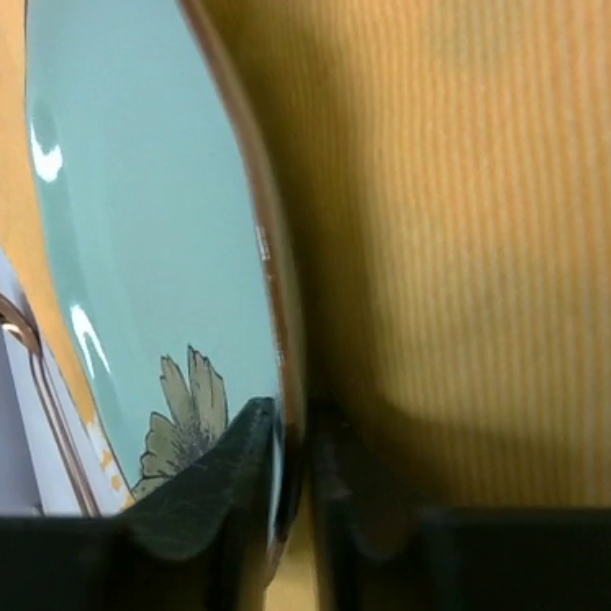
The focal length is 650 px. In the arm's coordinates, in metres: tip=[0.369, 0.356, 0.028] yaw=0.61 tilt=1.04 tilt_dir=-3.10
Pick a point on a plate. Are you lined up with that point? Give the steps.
Plate: pixel (166, 238)
Spot straight below the gripper: (318, 402)
Offset right in the picture ~ -0.071 m
Offset up in the picture ~ 0.026 m
Picture right, in the arm's axes = (cos(yaw), sin(yaw)) = (cos(0.61), sin(0.61)) = (0.820, 0.573)
Picture up, in the arm's axes = (-sin(yaw), cos(yaw)) = (-0.573, 0.820)
Move = offset right * picture right + offset up * picture up = -0.071 * (0.820, 0.573) + 0.026 * (-0.573, 0.820) = (-0.073, -0.019) m
Goal = tip + move = (0.369, 0.356) + (-0.073, -0.019) = (0.296, 0.337) m
Distance to move = sqrt((-0.073)**2 + (-0.019)**2) = 0.075 m
Lined up (within 0.02 m)? 0.075 >= 0.02, so no
